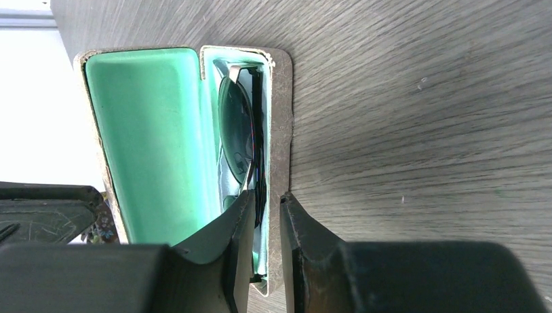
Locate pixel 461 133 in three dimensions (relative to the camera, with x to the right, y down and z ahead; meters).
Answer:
(0.062, -0.008, 0.099)

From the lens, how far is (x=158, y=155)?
6.74 inches

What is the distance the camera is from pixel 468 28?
90mm

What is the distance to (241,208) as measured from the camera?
4.54 inches

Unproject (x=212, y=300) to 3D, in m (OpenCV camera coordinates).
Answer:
(-0.012, 0.027, 0.055)

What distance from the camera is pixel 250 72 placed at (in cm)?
14.7

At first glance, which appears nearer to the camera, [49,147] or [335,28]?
[335,28]

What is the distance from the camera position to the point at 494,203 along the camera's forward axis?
0.097 meters

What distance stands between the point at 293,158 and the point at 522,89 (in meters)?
0.103

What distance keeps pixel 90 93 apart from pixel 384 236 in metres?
0.156

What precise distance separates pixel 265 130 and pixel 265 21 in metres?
0.057

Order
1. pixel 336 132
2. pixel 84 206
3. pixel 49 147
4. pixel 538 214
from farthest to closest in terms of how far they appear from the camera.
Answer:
pixel 49 147 → pixel 84 206 → pixel 336 132 → pixel 538 214

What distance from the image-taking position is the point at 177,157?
178 millimetres

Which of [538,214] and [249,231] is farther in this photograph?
[249,231]

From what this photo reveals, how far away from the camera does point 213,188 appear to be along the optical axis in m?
0.187

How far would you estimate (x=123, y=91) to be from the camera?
5.89 inches

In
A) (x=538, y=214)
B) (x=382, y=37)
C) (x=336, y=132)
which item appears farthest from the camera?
(x=336, y=132)

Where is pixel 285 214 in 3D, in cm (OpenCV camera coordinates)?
(0.4, 2.2, 10.9)

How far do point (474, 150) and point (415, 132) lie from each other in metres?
0.020

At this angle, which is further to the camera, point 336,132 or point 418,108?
point 336,132

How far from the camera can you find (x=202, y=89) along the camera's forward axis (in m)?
0.170

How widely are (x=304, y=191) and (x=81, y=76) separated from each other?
0.126 m

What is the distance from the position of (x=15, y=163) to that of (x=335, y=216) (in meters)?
0.679
